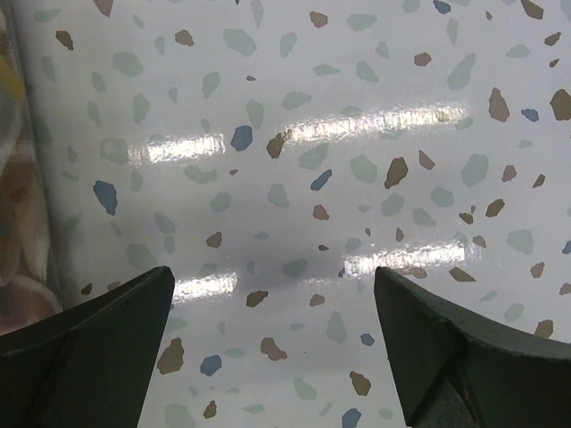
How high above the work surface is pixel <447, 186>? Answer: 0.0 centimetres.
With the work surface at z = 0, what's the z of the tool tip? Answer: 6.7 centimetres.
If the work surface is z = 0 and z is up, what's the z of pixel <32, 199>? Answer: 2.4 centimetres.
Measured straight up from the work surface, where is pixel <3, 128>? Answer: 3.5 centimetres.
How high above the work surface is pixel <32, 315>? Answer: 3.3 centimetres.
